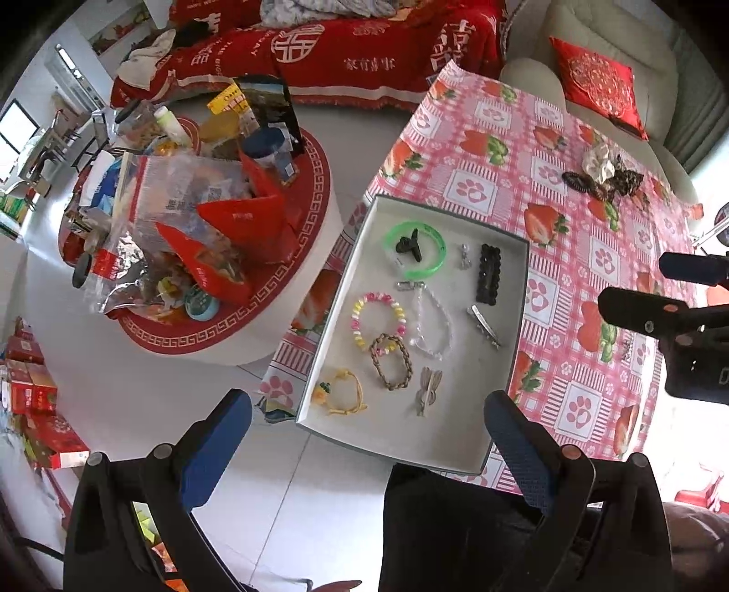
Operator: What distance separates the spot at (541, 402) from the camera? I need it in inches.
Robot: 11.7
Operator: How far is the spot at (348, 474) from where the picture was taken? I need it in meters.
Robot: 0.790
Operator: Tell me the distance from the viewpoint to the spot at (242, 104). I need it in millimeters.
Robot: 558
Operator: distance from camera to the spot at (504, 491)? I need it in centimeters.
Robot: 26.9
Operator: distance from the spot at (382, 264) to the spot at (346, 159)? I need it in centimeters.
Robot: 92.9
